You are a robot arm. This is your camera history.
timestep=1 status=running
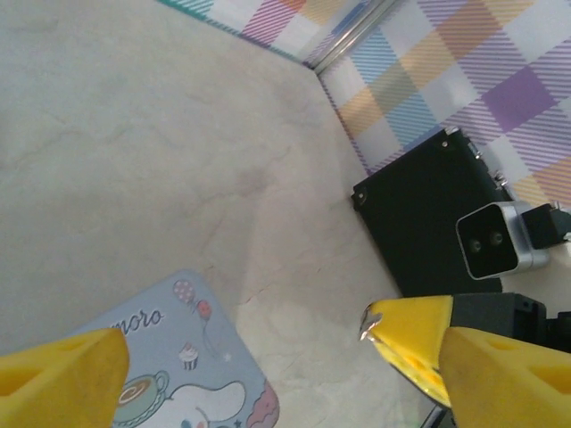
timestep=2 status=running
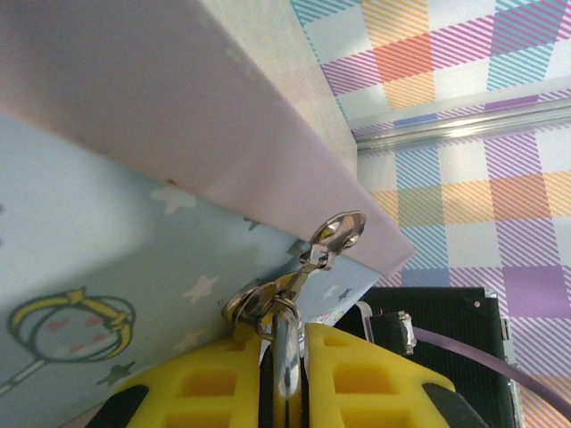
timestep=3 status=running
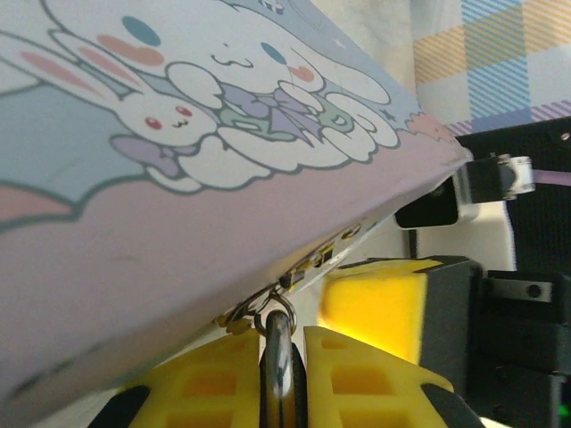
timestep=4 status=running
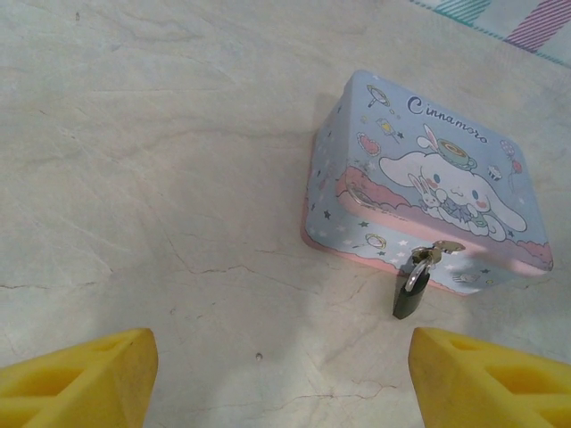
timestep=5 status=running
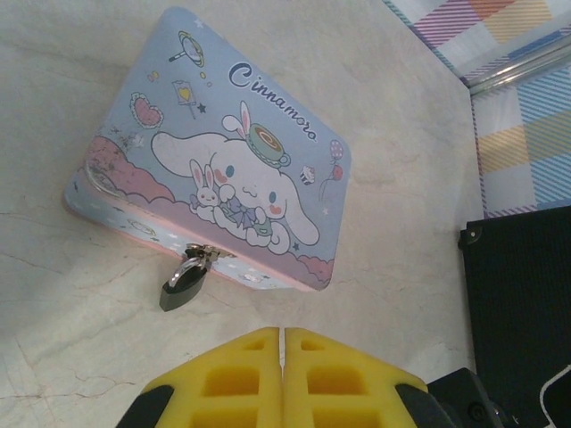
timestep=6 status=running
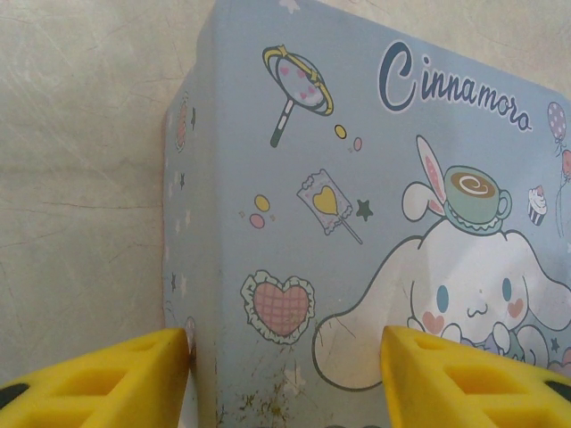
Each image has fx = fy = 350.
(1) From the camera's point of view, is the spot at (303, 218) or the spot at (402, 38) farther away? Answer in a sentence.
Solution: Of the spot at (402, 38) and the spot at (303, 218), the one with the larger depth is the spot at (402, 38).
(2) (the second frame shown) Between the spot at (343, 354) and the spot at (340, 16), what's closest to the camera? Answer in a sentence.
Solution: The nearer to the camera, of the spot at (343, 354) and the spot at (340, 16), is the spot at (343, 354).
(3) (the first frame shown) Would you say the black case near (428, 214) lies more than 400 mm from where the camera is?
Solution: Yes
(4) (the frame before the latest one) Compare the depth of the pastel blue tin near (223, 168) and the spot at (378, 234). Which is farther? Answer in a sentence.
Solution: From the camera's viewpoint, the farther of the pastel blue tin near (223, 168) and the spot at (378, 234) is the spot at (378, 234).
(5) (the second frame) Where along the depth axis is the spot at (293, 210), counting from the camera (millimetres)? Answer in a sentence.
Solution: Looking through the camera, the spot at (293, 210) is about 69 mm away.
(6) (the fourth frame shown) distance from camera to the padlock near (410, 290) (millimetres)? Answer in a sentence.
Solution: The z-distance from the camera to the padlock near (410, 290) is 248 mm.
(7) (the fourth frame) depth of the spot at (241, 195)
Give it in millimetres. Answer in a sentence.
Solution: The distance from the camera to the spot at (241, 195) is 270 mm.
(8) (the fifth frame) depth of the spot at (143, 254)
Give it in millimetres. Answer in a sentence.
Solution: From the lens, the spot at (143, 254) is about 243 mm away.
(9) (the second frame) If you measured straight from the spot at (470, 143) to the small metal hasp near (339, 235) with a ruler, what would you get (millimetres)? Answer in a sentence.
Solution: The straight-line distance between the spot at (470, 143) and the small metal hasp near (339, 235) is 790 mm.
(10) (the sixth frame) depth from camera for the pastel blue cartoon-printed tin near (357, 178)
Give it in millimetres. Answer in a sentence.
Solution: The depth of the pastel blue cartoon-printed tin near (357, 178) is 92 mm.
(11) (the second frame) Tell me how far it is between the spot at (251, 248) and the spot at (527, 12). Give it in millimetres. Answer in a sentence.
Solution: From the spot at (251, 248) to the spot at (527, 12) it is 621 mm.
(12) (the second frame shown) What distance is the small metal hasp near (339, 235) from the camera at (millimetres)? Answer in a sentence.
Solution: Along the camera's viewing axis, the small metal hasp near (339, 235) is 85 mm out.
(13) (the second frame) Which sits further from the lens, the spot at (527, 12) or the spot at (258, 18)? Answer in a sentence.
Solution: When the spot at (258, 18) and the spot at (527, 12) are compared by camera distance, the farther is the spot at (527, 12).
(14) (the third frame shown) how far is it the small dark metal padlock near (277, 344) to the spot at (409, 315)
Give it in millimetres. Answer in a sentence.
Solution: As the crow flies, the small dark metal padlock near (277, 344) to the spot at (409, 315) is 75 mm.
